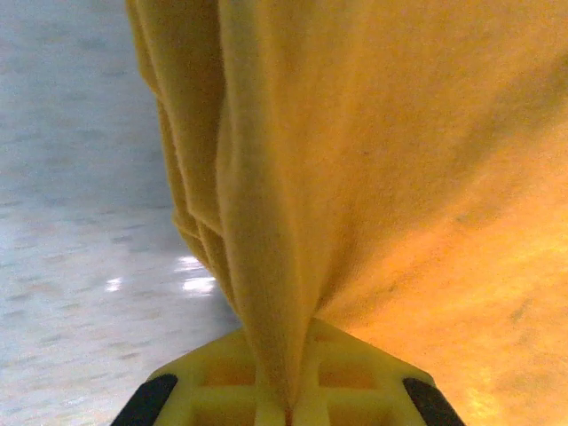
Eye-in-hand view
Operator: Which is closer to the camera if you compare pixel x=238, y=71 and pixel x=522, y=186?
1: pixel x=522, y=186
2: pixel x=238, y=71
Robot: 2
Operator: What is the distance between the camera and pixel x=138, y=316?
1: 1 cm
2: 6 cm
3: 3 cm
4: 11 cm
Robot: 4
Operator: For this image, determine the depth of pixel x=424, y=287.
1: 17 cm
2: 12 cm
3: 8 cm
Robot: 2
